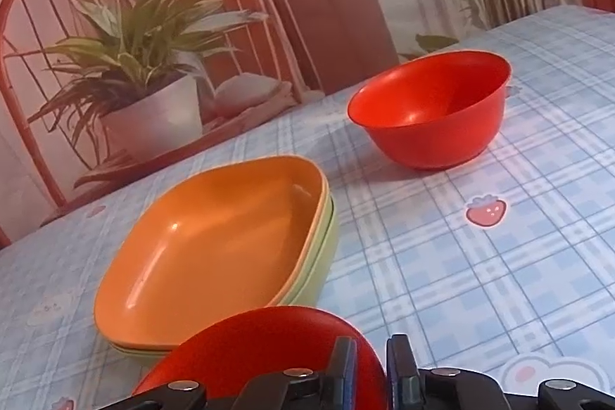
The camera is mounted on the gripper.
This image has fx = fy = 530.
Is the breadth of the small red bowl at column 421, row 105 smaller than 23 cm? yep
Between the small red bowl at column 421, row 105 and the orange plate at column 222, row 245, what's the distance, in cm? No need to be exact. approx 18 cm
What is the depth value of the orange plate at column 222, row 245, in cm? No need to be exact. Around 34 cm.
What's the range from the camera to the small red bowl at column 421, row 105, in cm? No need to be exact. Estimated at 40 cm.
